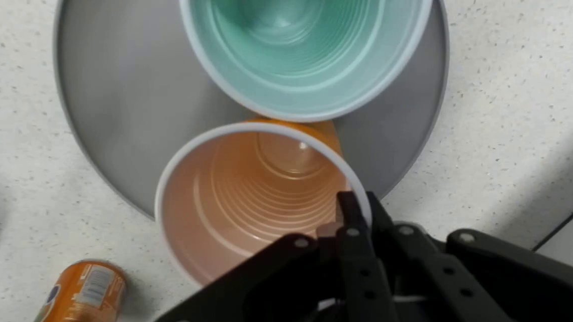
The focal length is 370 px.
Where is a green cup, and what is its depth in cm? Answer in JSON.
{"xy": [302, 57], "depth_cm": 22.7}
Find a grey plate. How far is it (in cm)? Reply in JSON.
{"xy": [141, 97], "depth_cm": 25.6}
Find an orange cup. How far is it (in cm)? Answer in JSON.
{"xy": [282, 175], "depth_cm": 24.3}
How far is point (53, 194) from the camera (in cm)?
28.8
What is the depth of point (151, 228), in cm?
31.6
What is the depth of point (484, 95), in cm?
29.6
